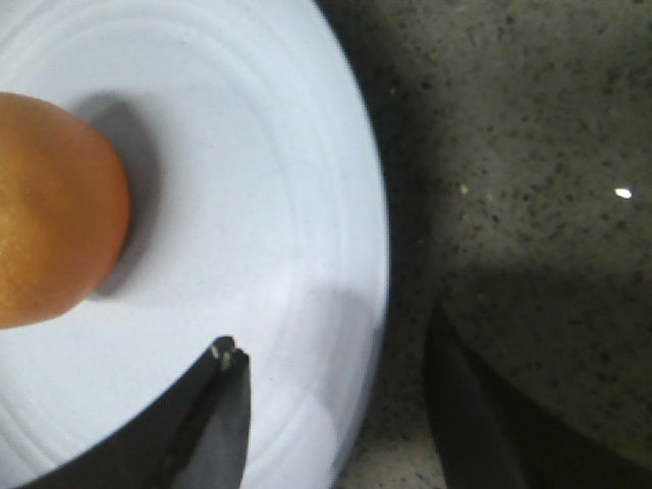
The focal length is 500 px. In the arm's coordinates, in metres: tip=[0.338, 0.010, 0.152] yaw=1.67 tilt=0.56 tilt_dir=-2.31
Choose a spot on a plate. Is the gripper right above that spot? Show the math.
Plate: pixel (306, 205)
Spot straight below the gripper: (356, 358)
Error right in the image ≈ -0.022 m
Error up in the image ≈ 0.042 m
Image right, in the arm's axes = (cos(yaw), sin(yaw)) = (cos(1.67), sin(1.67)) = (-0.099, 0.995)
Image up, in the arm's axes = (-sin(yaw), cos(yaw)) = (-0.995, -0.099)
Move = error right × image right + error up × image up = -0.022 × (-0.099, 0.995) + 0.042 × (-0.995, -0.099) = (-0.040, -0.026) m
Target = tip + move = (0.338, 0.010) + (-0.040, -0.026) = (0.298, -0.016) m
Length of the move = √((-0.040)² + (-0.026)²) = 0.048 m
Lined up (within 0.02 m)? 0.048 ≥ 0.02, so no
